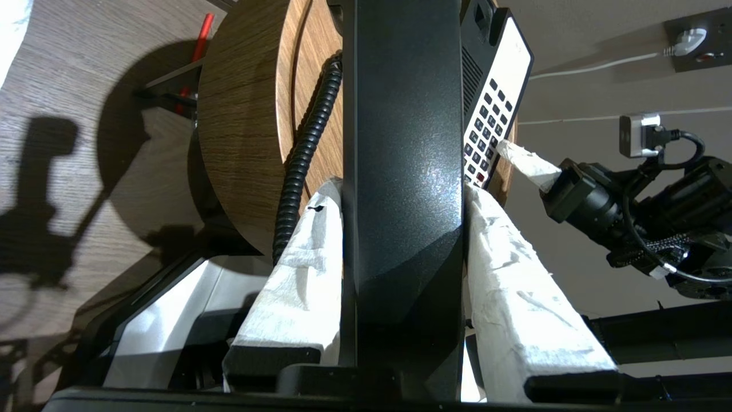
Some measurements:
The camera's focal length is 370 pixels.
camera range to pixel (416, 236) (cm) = 9.8
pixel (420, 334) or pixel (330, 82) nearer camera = pixel (420, 334)
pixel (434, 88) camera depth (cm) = 9.9
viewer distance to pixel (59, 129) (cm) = 63.2
